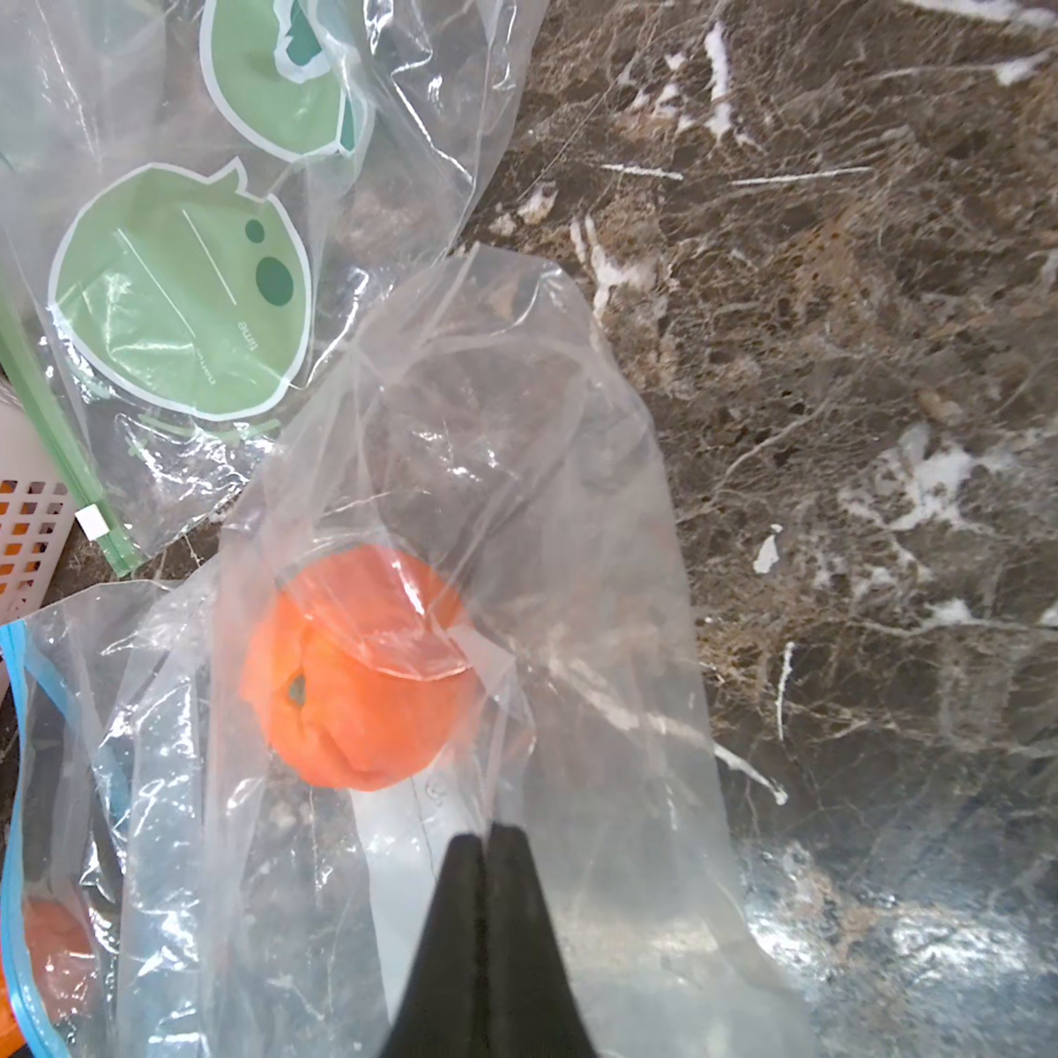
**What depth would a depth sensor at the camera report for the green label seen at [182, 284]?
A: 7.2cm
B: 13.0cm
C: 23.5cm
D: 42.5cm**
C

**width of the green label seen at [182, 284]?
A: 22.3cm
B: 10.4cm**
B

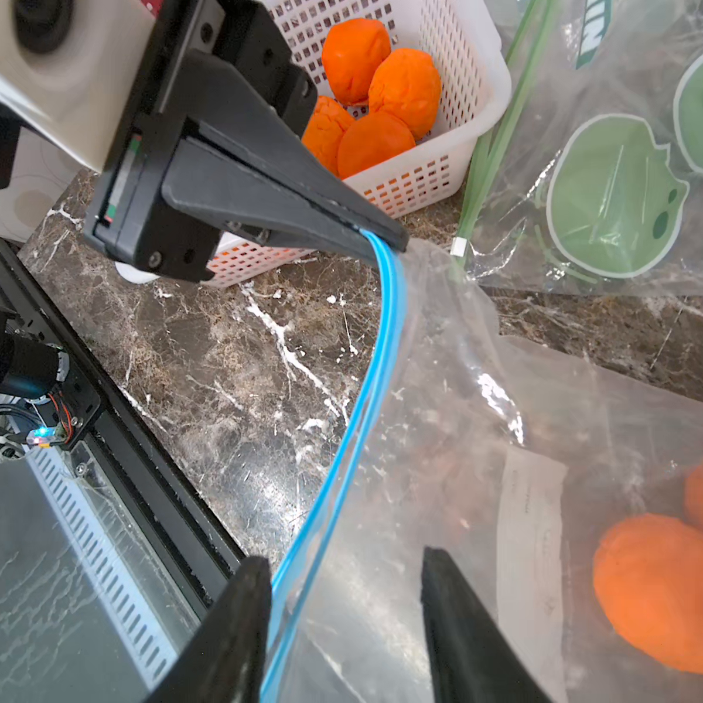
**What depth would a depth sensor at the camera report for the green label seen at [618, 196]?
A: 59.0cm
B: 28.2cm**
B

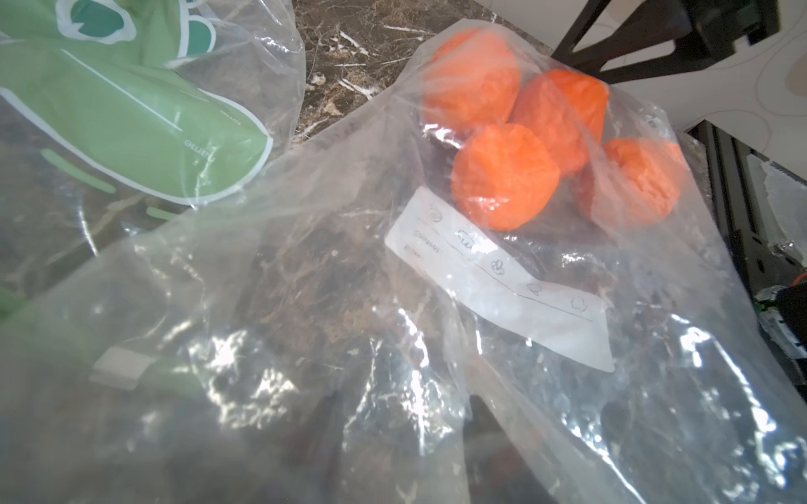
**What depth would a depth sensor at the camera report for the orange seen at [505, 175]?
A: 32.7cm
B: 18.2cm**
B

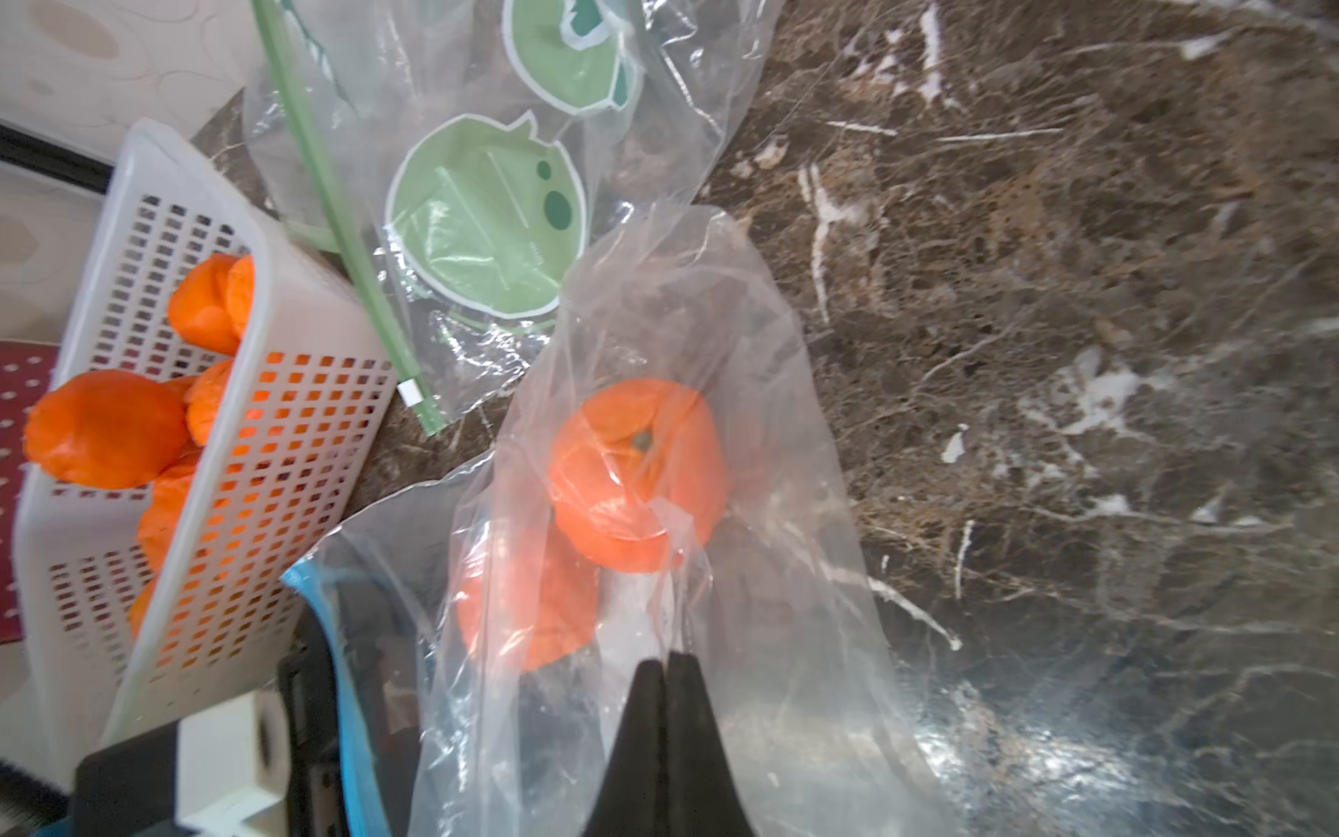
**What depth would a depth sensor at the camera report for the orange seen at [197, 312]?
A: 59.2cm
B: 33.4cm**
B

